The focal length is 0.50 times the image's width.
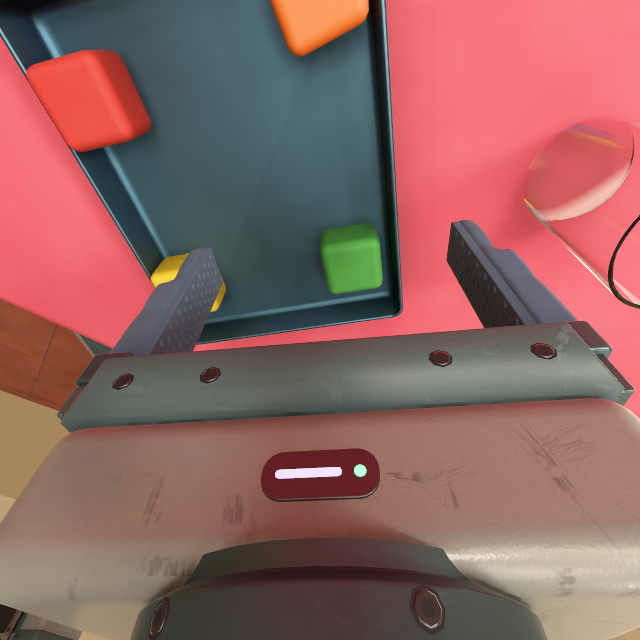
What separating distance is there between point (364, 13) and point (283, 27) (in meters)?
0.036

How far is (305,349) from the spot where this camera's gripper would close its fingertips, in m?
0.092

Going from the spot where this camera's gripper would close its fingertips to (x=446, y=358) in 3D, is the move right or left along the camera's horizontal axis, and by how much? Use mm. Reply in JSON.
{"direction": "right", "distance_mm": 22}

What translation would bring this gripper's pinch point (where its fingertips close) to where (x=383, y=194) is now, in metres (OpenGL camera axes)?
(0.039, 0.054, -0.067)

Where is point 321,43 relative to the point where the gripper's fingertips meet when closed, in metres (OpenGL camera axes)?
(-0.004, 0.096, 0.006)

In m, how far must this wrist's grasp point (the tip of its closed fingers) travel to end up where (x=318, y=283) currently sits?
0.115

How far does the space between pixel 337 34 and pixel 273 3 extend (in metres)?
0.030

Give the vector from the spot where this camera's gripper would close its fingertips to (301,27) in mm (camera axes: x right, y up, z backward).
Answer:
(-13, 99, 11)

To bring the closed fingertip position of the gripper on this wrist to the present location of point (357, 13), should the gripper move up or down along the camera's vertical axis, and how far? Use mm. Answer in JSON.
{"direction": "up", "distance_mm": 102}

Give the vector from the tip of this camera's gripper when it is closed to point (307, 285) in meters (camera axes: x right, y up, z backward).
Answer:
(-0.015, -0.003, -0.116)

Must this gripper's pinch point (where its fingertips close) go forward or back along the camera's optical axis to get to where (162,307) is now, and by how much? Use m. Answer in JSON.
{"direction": "back", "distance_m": 0.039}

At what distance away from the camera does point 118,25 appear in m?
0.176

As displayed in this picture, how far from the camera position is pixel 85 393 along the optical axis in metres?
0.076

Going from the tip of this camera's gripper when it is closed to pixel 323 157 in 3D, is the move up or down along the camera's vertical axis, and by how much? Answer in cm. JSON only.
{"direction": "up", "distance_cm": 7.2}

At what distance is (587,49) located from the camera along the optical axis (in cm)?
18.1

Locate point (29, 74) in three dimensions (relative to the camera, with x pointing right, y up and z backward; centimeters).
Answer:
(-14.1, 11.9, -16.3)

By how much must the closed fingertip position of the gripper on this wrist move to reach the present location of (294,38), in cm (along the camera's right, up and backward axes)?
(-1.6, 9.6, 0.9)

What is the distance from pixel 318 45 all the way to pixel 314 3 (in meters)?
0.014

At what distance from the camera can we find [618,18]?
17.3 centimetres

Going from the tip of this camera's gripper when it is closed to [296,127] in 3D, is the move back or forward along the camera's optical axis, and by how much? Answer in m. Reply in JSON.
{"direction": "forward", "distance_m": 0.043}
